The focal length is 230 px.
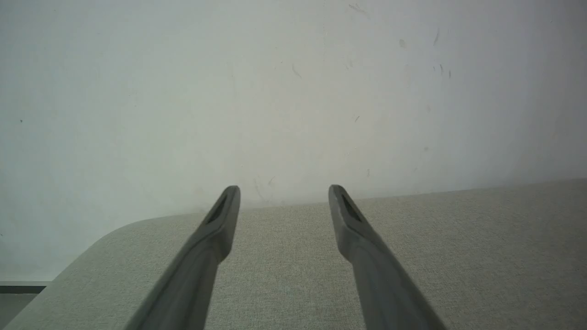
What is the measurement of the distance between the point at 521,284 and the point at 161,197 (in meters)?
0.66

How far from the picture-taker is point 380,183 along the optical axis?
536 mm

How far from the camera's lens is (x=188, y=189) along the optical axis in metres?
0.55

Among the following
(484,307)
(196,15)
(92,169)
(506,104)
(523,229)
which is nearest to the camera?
(484,307)

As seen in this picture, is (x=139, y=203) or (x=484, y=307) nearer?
(x=484, y=307)

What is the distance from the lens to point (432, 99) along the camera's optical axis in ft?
1.47

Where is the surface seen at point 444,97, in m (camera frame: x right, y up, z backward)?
(0.308, 0.124, -0.445)

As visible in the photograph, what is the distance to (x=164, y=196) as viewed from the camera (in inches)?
22.15

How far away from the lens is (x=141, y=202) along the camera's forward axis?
572 millimetres

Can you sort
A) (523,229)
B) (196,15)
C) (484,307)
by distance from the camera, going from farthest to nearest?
(196,15)
(523,229)
(484,307)

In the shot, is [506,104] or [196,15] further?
[506,104]

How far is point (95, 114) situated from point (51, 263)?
604 mm

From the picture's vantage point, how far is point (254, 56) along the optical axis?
416mm

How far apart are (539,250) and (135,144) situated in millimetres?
689

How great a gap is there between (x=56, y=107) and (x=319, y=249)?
2.020 feet

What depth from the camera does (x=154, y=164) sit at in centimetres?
52.1

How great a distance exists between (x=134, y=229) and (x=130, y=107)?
249 mm

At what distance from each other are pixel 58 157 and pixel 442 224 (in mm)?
795

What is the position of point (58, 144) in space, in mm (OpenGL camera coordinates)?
(-543, 34, -497)

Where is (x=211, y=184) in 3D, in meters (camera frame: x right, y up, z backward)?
(-0.195, -0.061, -0.547)

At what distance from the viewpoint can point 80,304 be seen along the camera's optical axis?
0.26m

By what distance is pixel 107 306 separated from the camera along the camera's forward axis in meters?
0.25

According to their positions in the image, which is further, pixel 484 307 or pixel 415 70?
pixel 415 70
